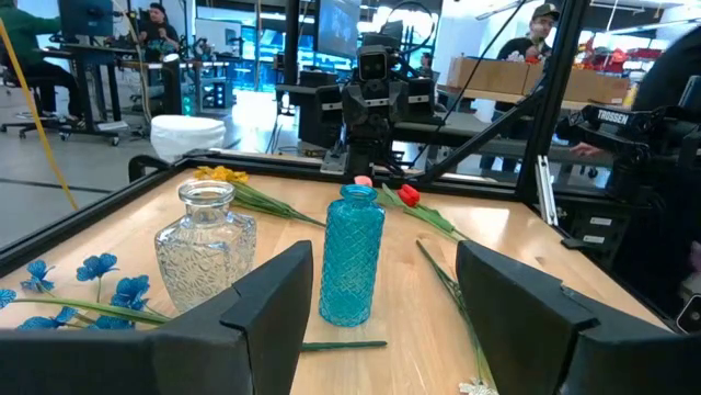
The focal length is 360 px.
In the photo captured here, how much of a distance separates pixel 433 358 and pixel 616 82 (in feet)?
9.050

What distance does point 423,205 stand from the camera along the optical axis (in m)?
0.680

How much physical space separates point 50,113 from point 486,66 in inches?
186.91

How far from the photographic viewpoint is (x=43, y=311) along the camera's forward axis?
1.067ft

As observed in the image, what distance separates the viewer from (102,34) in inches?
149.17

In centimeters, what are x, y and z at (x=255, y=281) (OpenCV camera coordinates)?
(-2.1, 1.7, 7.7)

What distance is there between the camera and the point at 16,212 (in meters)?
2.350

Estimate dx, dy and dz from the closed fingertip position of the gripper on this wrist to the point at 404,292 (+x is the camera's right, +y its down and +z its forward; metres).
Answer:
(0.050, 0.088, 0.306)

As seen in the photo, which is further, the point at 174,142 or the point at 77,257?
the point at 174,142

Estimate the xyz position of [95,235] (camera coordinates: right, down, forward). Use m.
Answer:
(-0.337, 0.045, 0.461)

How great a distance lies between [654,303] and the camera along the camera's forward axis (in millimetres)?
480

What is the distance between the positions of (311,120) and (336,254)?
110.0 centimetres

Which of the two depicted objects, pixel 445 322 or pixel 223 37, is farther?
pixel 223 37

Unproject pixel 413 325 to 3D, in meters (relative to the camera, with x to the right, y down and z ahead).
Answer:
(0.061, 0.127, 0.362)

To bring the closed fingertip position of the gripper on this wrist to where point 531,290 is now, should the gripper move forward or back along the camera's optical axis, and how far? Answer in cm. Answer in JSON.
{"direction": "back", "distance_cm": 3.8}

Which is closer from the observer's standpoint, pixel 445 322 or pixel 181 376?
pixel 181 376

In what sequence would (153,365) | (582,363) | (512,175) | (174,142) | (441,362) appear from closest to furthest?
(153,365), (582,363), (441,362), (512,175), (174,142)

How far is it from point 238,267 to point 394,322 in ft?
0.549

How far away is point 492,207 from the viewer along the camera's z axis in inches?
28.67

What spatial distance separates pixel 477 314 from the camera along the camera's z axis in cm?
9.3

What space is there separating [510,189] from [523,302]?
81.4 cm

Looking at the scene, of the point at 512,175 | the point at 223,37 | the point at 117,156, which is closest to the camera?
the point at 512,175

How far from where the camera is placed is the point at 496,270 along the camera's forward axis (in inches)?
3.26

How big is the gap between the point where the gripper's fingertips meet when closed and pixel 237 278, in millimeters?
240

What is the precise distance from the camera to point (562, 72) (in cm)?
68.4

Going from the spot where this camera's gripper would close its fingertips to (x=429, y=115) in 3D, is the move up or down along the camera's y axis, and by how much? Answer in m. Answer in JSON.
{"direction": "up", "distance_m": 0.160}

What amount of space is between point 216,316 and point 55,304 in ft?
1.257
